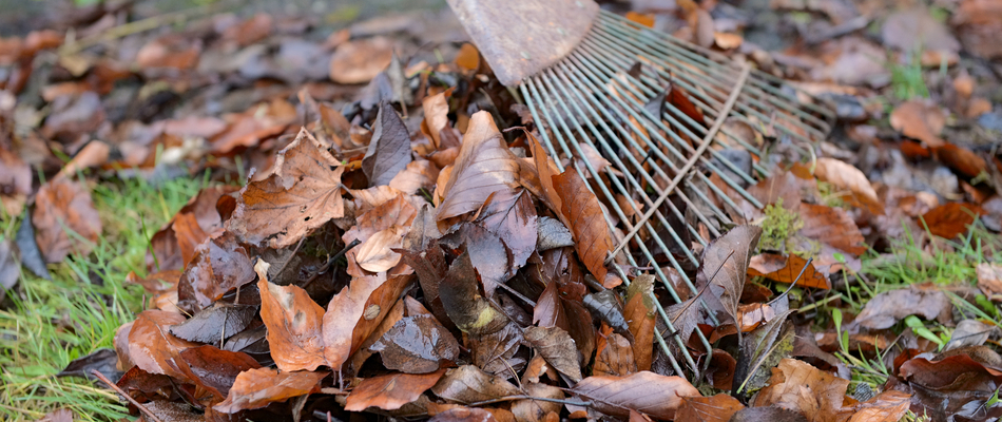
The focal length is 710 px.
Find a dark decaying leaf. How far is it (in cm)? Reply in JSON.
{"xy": [584, 222], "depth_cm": 54.1}
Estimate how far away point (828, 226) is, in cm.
64.9
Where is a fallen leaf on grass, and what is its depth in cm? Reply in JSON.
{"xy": [290, 196], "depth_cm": 56.1}
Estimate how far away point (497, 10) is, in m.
0.688
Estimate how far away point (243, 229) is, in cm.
54.6
